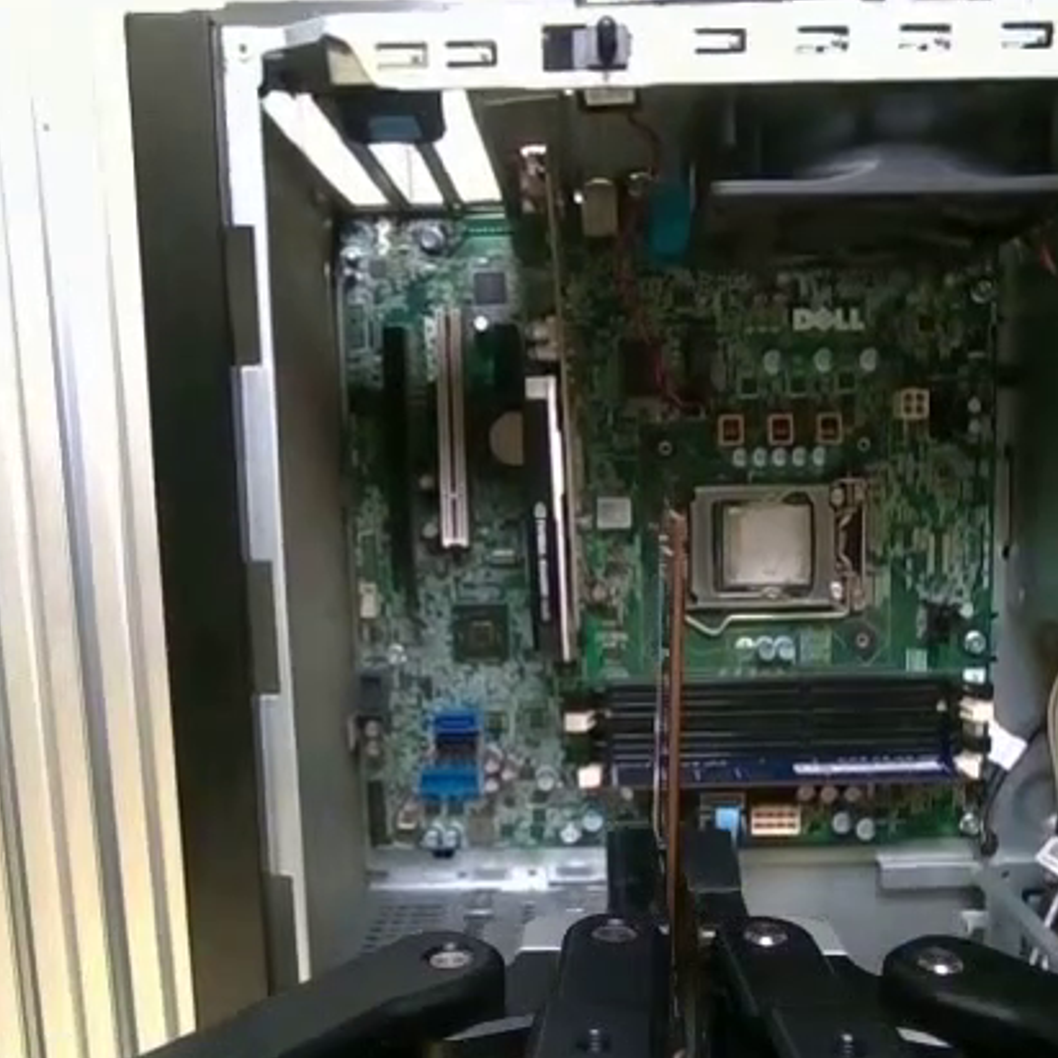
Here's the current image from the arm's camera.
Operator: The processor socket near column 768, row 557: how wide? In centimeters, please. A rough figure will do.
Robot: Around 5 centimeters.
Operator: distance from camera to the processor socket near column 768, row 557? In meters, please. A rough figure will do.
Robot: Around 0.38 meters.
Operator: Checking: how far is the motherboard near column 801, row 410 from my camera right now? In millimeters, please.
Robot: Around 383 millimeters.
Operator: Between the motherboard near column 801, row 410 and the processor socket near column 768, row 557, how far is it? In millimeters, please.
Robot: Around 57 millimeters.
